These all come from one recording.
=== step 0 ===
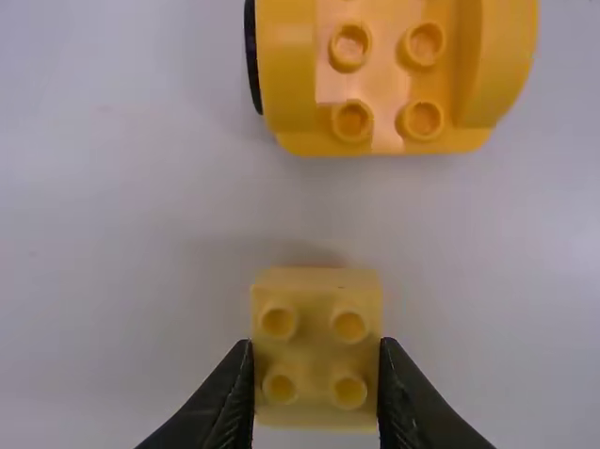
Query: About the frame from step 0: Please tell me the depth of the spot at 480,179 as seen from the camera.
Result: about 10.8 cm
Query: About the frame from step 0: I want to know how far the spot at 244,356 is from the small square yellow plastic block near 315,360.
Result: about 1.8 cm
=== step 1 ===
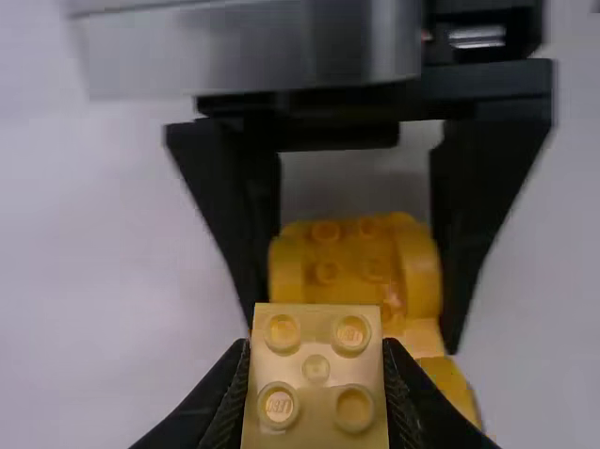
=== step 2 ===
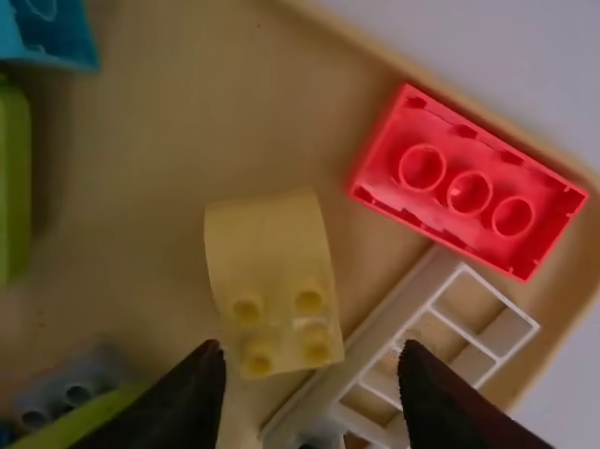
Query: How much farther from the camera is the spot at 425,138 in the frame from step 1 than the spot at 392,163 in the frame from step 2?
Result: 7.9 cm
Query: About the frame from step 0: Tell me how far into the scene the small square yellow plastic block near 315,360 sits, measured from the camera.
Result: about 9.0 cm
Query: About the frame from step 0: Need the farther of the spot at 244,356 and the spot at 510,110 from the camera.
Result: the spot at 510,110
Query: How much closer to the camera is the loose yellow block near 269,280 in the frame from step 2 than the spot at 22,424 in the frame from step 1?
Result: 4.0 cm
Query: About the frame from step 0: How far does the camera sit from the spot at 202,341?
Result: about 11.9 cm
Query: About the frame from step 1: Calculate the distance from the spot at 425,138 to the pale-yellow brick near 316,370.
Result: about 13.4 cm
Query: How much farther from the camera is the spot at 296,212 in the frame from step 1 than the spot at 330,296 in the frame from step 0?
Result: 8.0 cm
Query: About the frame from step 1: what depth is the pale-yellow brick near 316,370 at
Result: about 8.8 cm
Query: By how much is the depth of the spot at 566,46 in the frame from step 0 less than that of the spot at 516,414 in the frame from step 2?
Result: 3.9 cm
